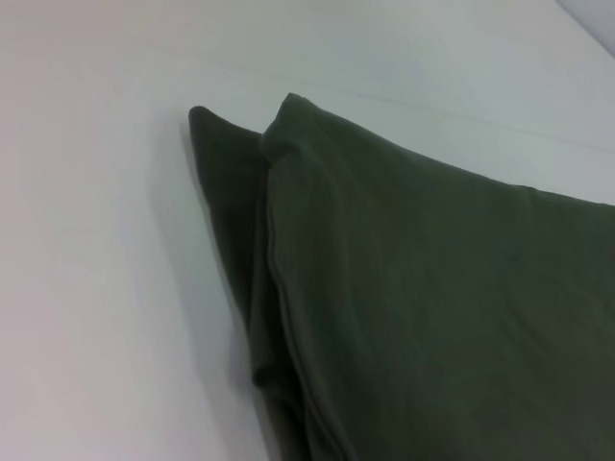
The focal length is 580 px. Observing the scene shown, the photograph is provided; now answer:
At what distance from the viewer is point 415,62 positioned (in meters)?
0.532

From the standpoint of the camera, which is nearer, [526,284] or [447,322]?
[447,322]

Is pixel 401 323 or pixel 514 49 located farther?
pixel 514 49

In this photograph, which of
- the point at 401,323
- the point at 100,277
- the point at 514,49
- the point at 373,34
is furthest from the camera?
the point at 514,49

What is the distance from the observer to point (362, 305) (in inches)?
10.29

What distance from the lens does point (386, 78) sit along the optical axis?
47.7 centimetres

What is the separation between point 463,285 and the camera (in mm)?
320

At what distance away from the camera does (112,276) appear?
223 millimetres

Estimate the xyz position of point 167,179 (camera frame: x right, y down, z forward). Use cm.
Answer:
(-6.2, -2.6, 27.4)

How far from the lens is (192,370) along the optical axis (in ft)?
0.694

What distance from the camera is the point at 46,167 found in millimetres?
245

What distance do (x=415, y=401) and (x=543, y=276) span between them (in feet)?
0.567

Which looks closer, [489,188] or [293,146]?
[293,146]

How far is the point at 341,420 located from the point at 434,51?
453 mm

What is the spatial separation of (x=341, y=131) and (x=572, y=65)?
0.593m

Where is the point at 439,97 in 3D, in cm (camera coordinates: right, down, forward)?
(11.8, -11.7, 50.2)

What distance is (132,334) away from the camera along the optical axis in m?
0.210

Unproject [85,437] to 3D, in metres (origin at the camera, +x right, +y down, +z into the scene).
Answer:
(-0.065, 0.062, 0.179)

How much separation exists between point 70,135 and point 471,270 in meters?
0.222

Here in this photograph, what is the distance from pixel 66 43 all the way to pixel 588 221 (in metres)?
0.389

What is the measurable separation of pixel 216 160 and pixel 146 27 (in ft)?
0.400

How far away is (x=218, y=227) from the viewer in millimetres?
266

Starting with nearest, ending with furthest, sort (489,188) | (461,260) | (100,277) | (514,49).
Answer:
(100,277) < (461,260) < (489,188) < (514,49)
